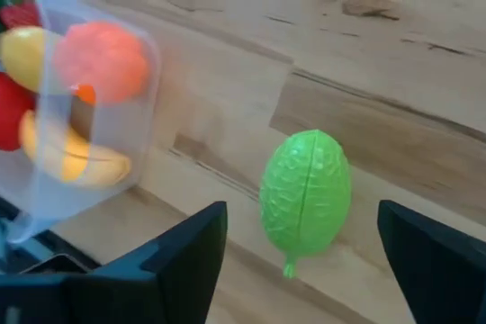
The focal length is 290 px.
Suppose the frame gets spun around a half turn. Would the green bumpy toy fruit at column 305, row 185 then be to the left or right of the strawberry at column 17, row 14?
A. left
B. right
A
Drawing a vertical divider line midway between the strawberry at column 17, row 14 and the green bumpy toy fruit at column 305, row 185, which side of it is the green bumpy toy fruit at column 305, row 185 on, right or left?
A. right
B. left
A
Printing this photo line by line beginning at the top, would the strawberry at column 17, row 14 start printing later than the green bumpy toy fruit at column 305, row 185?
A. no
B. yes
A
